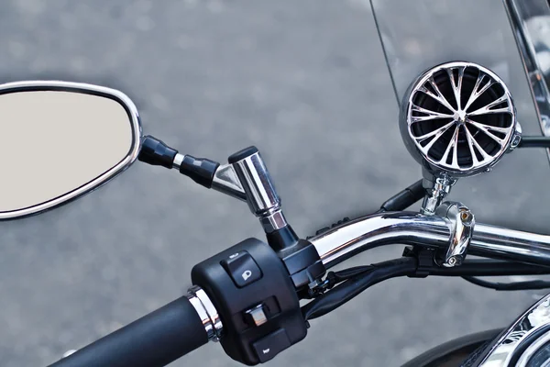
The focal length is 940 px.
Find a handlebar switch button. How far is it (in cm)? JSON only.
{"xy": [242, 269], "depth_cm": 60.0}
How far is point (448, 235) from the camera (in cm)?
67.9
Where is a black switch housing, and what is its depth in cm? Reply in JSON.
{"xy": [249, 298], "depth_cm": 59.8}
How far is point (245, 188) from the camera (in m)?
0.652
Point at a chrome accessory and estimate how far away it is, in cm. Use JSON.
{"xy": [458, 119], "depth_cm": 68.8}
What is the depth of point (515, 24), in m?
0.862
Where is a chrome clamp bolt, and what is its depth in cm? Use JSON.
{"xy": [457, 231], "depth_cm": 67.6}
